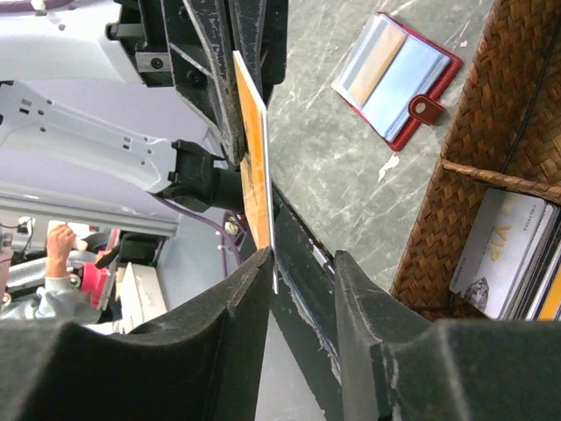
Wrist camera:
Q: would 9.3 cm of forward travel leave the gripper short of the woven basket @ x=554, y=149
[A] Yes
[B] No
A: [A] Yes
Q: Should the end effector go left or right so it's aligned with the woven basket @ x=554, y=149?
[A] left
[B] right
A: [B] right
